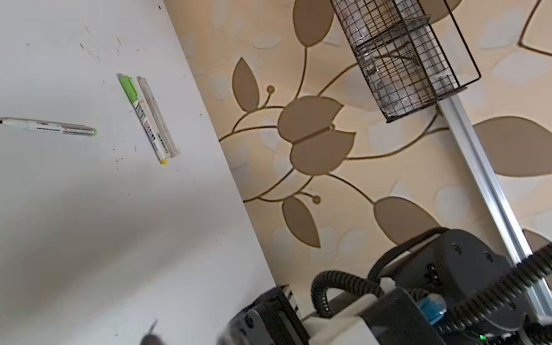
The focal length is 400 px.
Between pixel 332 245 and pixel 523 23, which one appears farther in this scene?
pixel 332 245

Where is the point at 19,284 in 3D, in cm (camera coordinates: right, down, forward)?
(-22.9, 9.5, 33.2)

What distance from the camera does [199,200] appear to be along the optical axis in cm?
67.2

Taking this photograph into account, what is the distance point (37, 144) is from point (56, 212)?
72 millimetres

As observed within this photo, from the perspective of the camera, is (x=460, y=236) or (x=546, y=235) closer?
(x=460, y=236)

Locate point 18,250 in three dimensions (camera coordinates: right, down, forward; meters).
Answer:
(-0.236, 0.069, 0.339)

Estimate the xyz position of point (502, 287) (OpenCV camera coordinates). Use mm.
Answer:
(113, 54, 245)

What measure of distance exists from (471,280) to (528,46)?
0.607 metres

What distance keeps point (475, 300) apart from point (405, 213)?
1.956 ft

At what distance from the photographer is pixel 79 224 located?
1.363 ft

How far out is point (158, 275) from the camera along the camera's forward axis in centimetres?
51.5

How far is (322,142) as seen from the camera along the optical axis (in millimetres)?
845

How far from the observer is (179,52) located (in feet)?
2.599

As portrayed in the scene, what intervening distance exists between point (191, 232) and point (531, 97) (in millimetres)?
585

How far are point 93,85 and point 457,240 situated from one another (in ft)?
1.474

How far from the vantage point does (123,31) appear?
0.622 metres

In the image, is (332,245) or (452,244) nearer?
(452,244)

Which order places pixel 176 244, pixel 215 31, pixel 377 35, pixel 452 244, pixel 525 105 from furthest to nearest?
1. pixel 215 31
2. pixel 525 105
3. pixel 377 35
4. pixel 176 244
5. pixel 452 244

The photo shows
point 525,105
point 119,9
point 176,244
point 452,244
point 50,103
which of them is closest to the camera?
point 452,244

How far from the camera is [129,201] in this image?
50.5 centimetres

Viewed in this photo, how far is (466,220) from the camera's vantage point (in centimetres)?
80.4

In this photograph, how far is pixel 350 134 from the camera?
828mm

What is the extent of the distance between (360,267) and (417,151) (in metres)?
0.238
